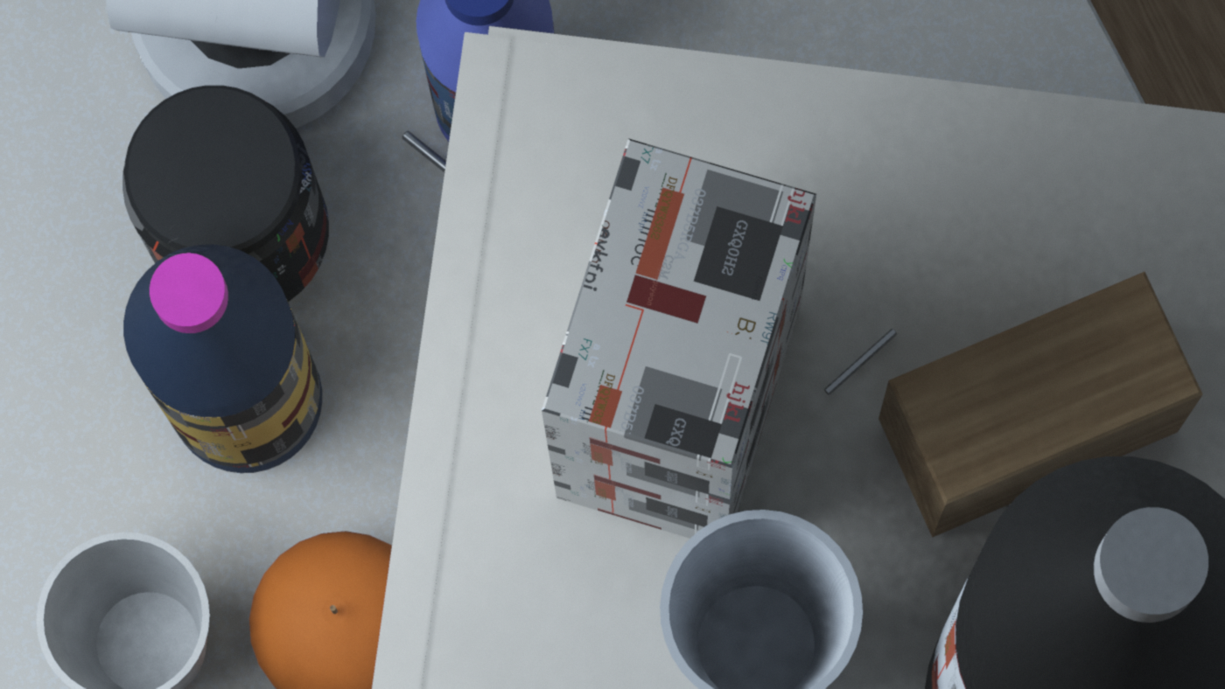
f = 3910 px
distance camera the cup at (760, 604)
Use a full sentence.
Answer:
The distance between the lens and the cup at (760, 604) is 4.6 feet.
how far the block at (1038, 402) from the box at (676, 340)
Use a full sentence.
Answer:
The estimated distance from the box at (676, 340) to the block at (1038, 402) is 0.5 feet.
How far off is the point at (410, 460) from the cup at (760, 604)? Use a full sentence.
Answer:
The direct distance between the cup at (760, 604) and the point at (410, 460) works out to 0.4 feet.
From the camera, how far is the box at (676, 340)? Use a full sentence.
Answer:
From where the picture was taken, the box at (676, 340) is about 4.1 feet away.
